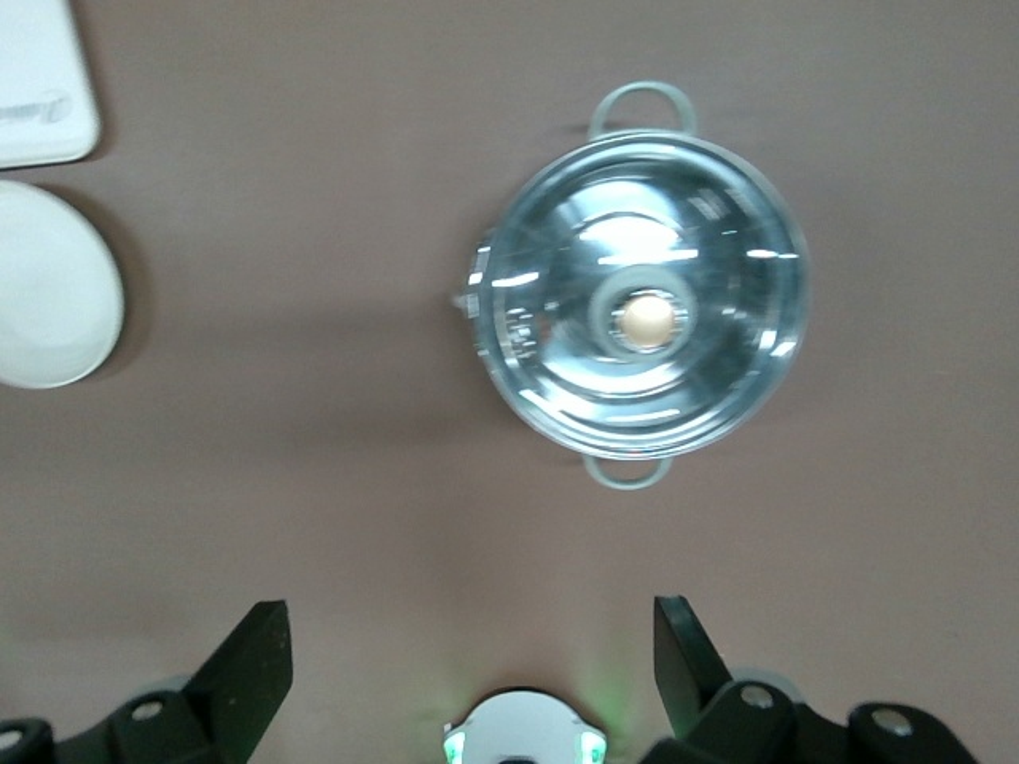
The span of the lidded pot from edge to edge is 0.24 metres.
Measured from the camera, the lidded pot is 0.40 metres away.
